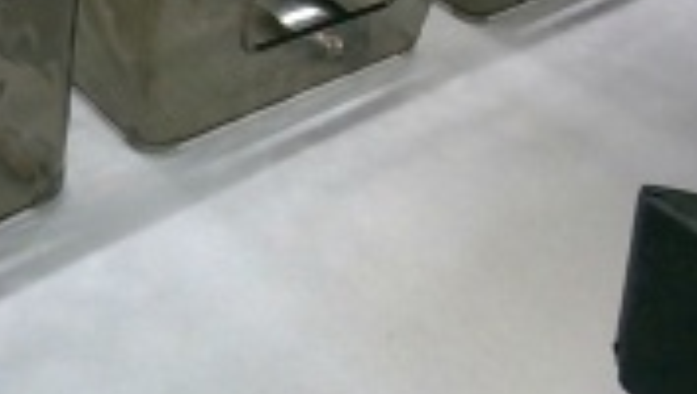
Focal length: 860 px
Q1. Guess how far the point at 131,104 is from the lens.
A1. 27.0 centimeters.

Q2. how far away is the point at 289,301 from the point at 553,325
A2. 8.1 centimeters.

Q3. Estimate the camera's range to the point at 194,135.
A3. 29.0 centimeters.

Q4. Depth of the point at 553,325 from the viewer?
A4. 26.9 centimeters.

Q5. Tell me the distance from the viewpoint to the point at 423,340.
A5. 25.0 centimeters.

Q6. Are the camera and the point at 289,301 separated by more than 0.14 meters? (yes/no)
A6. Yes.

